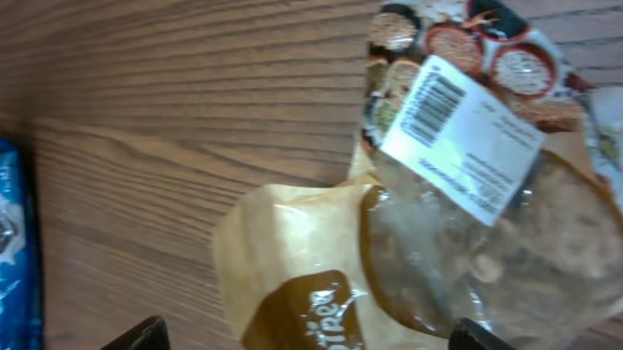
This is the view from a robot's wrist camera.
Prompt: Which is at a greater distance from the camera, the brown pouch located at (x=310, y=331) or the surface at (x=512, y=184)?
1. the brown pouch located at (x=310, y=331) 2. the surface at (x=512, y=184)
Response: 1

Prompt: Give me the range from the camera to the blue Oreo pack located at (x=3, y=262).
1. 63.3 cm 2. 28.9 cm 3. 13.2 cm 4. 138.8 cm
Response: 2

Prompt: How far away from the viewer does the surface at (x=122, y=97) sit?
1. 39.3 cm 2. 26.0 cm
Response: 2

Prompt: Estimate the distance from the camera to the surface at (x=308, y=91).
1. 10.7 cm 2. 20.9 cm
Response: 2

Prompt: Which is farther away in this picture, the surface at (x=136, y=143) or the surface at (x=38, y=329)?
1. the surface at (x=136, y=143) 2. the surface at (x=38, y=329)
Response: 2

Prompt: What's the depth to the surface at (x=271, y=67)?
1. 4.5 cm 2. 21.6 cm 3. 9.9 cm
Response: 2

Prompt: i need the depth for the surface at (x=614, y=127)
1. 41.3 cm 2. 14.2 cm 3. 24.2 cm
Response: 2

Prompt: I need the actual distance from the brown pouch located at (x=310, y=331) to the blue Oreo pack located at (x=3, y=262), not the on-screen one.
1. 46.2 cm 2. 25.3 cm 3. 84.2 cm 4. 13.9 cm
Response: 2

